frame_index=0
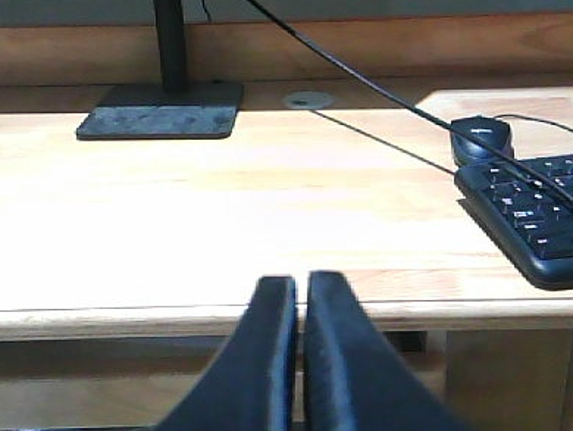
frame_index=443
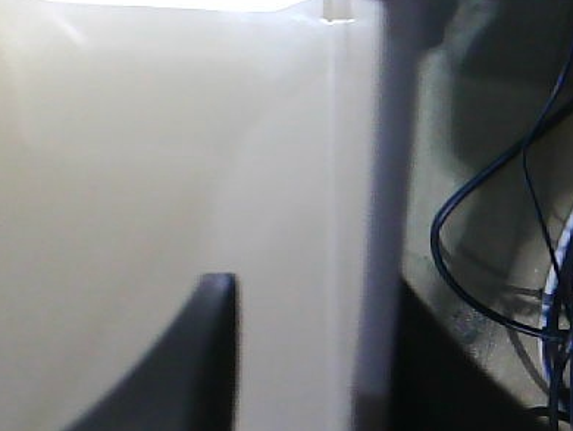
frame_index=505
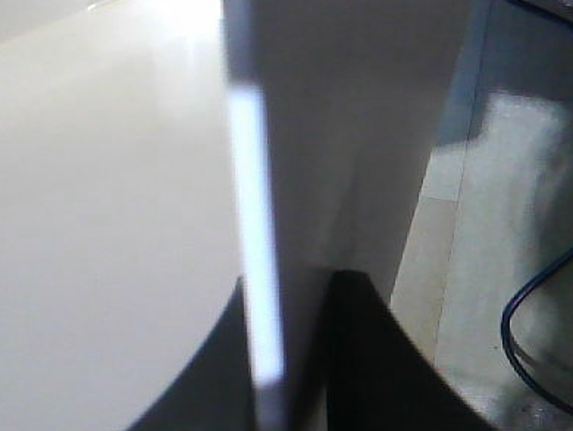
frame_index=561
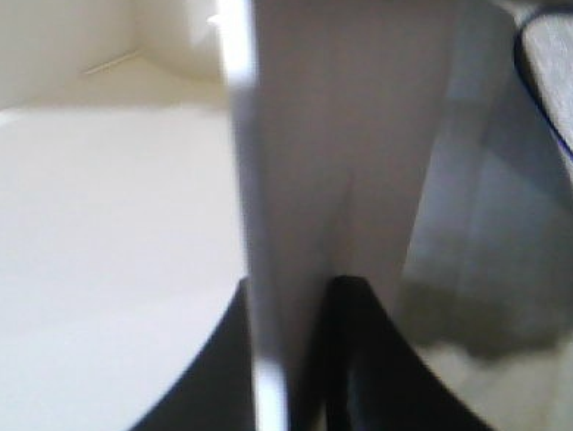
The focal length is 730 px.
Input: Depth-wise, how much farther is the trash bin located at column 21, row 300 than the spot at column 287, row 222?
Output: Approximately 19.8 centimetres.
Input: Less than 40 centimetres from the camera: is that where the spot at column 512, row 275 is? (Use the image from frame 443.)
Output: no
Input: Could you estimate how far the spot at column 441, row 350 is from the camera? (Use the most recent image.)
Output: That's 85.4 centimetres.
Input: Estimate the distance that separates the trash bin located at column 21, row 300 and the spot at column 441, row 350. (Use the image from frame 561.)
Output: Just about 63.5 centimetres.
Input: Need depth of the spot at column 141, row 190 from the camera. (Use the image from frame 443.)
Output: About 31.3 centimetres from the camera.
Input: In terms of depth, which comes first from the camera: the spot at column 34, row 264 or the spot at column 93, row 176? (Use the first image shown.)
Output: The spot at column 34, row 264 is in front.
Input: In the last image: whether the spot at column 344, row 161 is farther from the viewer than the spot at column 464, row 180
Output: no
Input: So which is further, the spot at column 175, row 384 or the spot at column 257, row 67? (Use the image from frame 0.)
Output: My answer is the spot at column 257, row 67.
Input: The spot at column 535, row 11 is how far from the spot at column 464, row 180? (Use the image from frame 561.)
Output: Around 20.3 centimetres, point to point.
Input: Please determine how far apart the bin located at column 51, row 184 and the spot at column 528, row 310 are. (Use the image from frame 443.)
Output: 47.8 centimetres or so.
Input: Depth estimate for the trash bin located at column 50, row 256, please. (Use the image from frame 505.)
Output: I'd estimate 29.8 centimetres.
